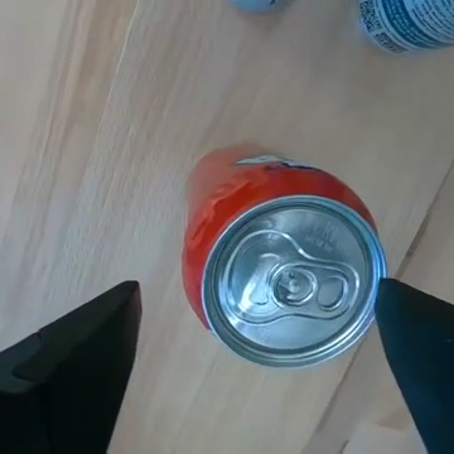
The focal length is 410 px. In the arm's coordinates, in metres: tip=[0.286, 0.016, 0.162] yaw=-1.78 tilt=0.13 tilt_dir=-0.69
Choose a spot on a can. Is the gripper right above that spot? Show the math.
Can: at (284, 259)
Where the gripper would land: (256, 294)
Gap right in the picture ≈ 0.007 m
Gap up in the picture ≈ 0.010 m
Picture right, in the arm's axes = (cos(yaw), sin(yaw)) = (cos(-1.78), sin(-1.78)) = (-0.208, -0.978)
Picture up, in the arm's axes = (-sin(yaw), cos(yaw)) = (0.978, -0.208)
Move = gap right × picture right + gap up × picture up = 0.007 × (-0.208, -0.978) + 0.010 × (0.978, -0.208) = (0.008, -0.009) m
New position = tip + move = (0.286, 0.016) + (0.008, -0.009) = (0.294, 0.007) m
Length of the move = √(0.008² + (-0.009)²) = 0.012 m
Lined up (within 0.02 m)? 0.012 < 0.02, so yes
